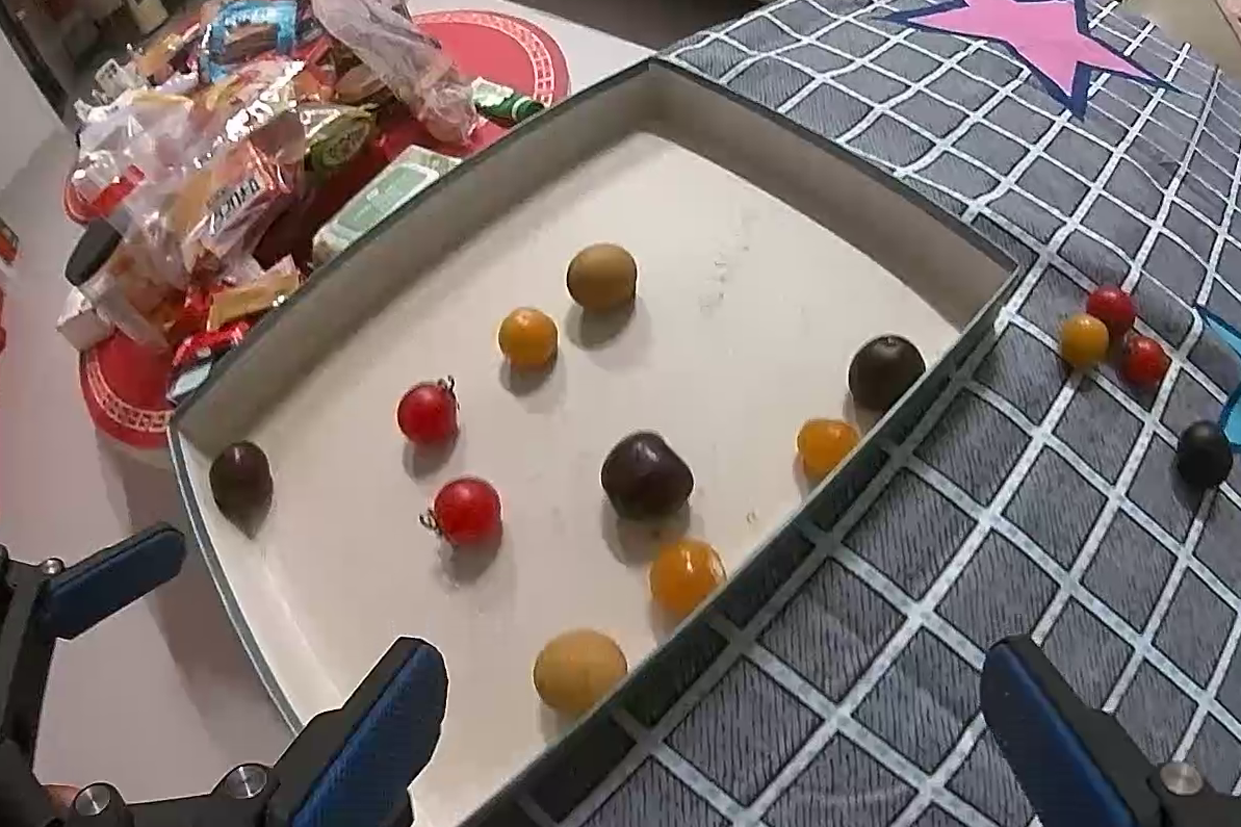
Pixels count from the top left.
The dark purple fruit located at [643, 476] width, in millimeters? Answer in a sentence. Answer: The width of the dark purple fruit located at [643, 476] is 26 mm.
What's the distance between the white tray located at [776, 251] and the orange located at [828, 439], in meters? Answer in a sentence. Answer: The 3D distance between the white tray located at [776, 251] and the orange located at [828, 439] comes to 0.095 m.
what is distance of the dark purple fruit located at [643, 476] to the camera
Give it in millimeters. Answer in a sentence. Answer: The dark purple fruit located at [643, 476] sits 195 mm from the camera.
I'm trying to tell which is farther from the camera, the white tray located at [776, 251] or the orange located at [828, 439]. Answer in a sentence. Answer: Of the white tray located at [776, 251] and the orange located at [828, 439], the more remote from the camera is the white tray.
